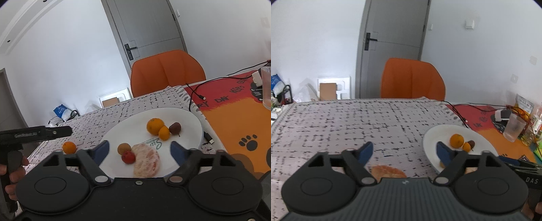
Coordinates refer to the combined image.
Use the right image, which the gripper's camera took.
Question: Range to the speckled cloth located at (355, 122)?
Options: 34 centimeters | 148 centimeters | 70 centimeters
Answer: 34 centimeters

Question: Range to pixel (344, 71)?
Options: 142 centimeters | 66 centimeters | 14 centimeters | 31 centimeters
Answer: 142 centimeters

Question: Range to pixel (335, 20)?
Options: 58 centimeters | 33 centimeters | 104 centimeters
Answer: 104 centimeters

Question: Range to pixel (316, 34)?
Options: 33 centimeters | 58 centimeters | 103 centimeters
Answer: 103 centimeters

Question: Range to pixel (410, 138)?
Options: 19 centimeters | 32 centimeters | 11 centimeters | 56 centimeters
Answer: 32 centimeters

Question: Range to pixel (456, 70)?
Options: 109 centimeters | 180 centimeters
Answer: 109 centimeters

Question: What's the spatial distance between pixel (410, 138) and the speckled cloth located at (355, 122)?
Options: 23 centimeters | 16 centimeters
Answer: 16 centimeters

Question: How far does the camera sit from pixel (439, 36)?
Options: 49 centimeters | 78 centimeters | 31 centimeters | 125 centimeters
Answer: 125 centimeters

